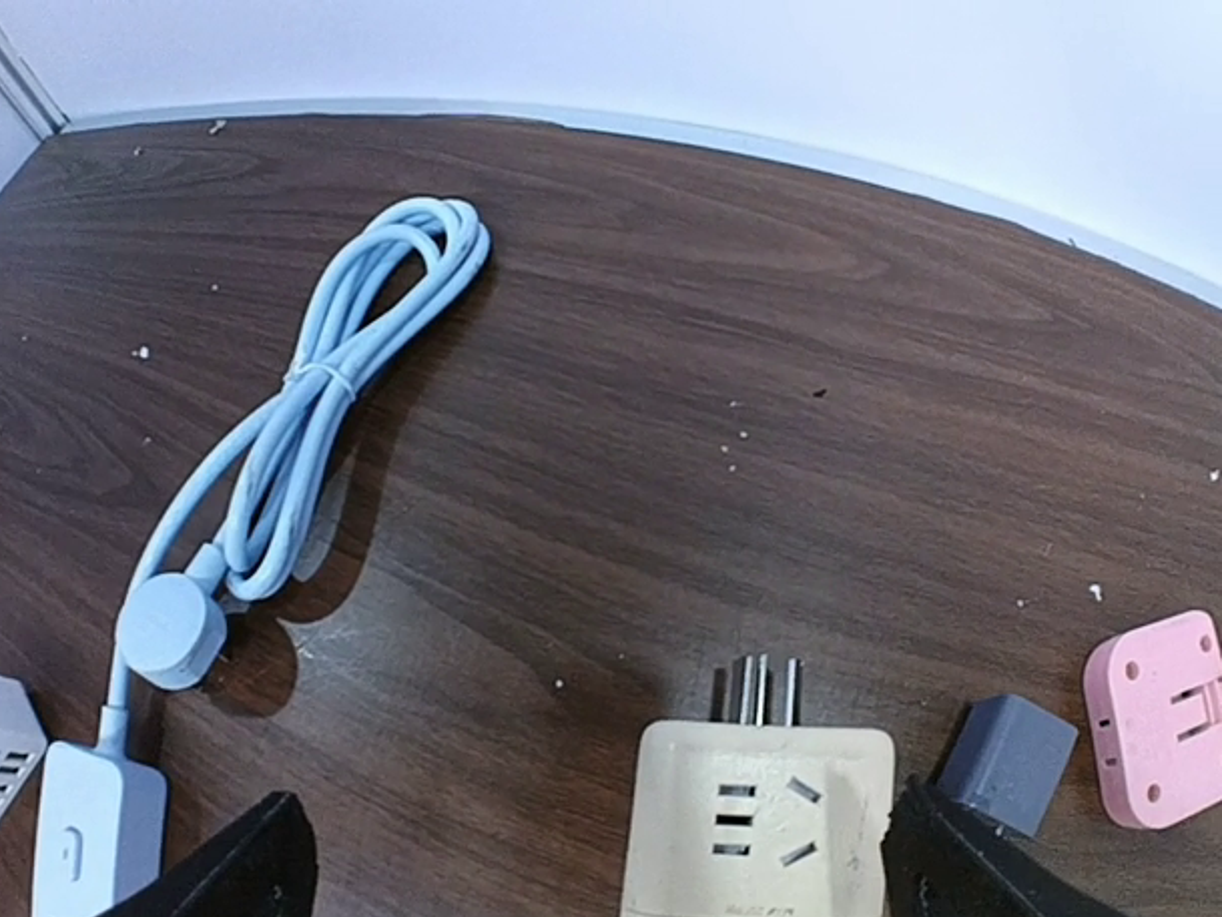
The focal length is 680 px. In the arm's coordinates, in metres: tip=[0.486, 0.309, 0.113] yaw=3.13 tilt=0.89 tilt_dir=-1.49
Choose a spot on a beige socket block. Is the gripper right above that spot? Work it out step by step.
Beige socket block: at (761, 821)
Spot straight below the gripper: (626, 827)
Error right in the picture ≈ 0.028 m
Error up in the picture ≈ -0.001 m
Picture right, in the arm's axes = (cos(yaw), sin(yaw)) = (cos(3.13), sin(3.13)) = (-1.000, 0.012)
Picture up, in the arm's axes = (-sin(yaw), cos(yaw)) = (-0.012, -1.000)
Move = error right × picture right + error up × picture up = 0.028 × (-1.000, 0.012) + (-0.001) × (-0.012, -1.000) = (-0.028, 0.001) m
Target = tip + move = (0.486, 0.309) + (-0.028, 0.001) = (0.458, 0.310) m
Length of the move = √((-0.028)² + 0.001²) = 0.028 m
Lined up (within 0.02 m)? 0.028 ≥ 0.02, so no
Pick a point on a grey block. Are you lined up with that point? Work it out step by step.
Grey block: at (1010, 757)
Spot straight below the gripper: (626, 827)
Error right in the picture ≈ 0.101 m
Error up in the picture ≈ 0.005 m
Picture right, in the arm's axes = (cos(yaw), sin(yaw)) = (cos(3.13), sin(3.13)) = (-1.000, 0.012)
Picture up, in the arm's axes = (-sin(yaw), cos(yaw)) = (-0.012, -1.000)
Move = error right × picture right + error up × picture up = 0.101 × (-1.000, 0.012) + 0.005 × (-0.012, -1.000) = (-0.101, -0.004) m
Target = tip + move = (0.486, 0.309) + (-0.101, -0.004) = (0.385, 0.305) m
Length of the move = √((-0.101)² + (-0.004)²) = 0.101 m
Lined up (within 0.02 m)? 0.101 ≥ 0.02, so no
